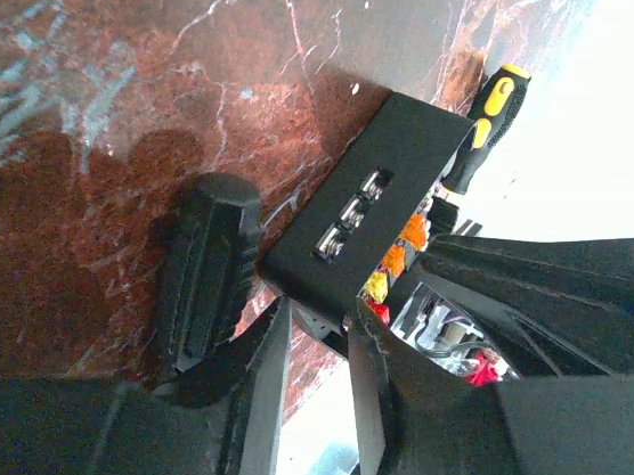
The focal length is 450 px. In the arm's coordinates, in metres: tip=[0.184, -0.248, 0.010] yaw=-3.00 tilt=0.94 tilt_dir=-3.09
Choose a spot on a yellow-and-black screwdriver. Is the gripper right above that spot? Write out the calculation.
Yellow-and-black screwdriver: pixel (497, 103)
Going straight down, the gripper lands at: (269, 279)
Gap right in the image ≈ 0.182 m
Gap up in the image ≈ -0.028 m (measured in the arm's xy plane; from this camera angle, the point appears above the landing spot)
Image right, in the arm's axes = (cos(yaw), sin(yaw)) = (cos(-3.00), sin(-3.00)) = (-0.990, -0.141)
Image up, in the arm's axes = (-sin(yaw), cos(yaw)) = (0.141, -0.990)
Move = gap right · image right + gap up · image up = 0.182 · (-0.990, -0.141) + (-0.028) · (0.141, -0.990) = (-0.184, 0.002) m
New position = tip + move = (0.184, -0.248) + (-0.184, 0.002) = (0.000, -0.246) m
Distance to move = √((-0.184)² + 0.002²) = 0.184 m
Lined up (within 0.02 m)? 0.184 ≥ 0.02, so no
